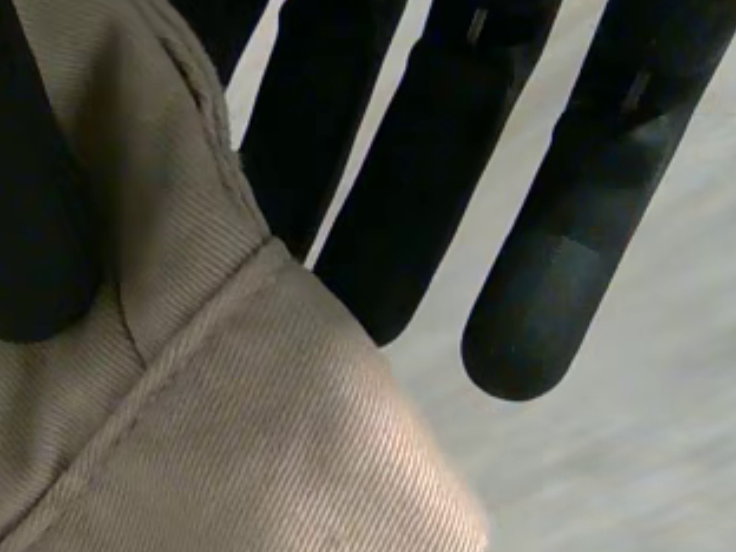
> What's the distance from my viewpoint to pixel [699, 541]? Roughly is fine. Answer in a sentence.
The picture puts pixel [699, 541] at a depth of 518 mm.
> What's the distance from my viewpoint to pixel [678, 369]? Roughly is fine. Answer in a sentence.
The picture puts pixel [678, 369] at a depth of 540 mm.
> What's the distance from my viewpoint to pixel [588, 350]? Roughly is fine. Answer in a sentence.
The picture puts pixel [588, 350] at a depth of 550 mm.
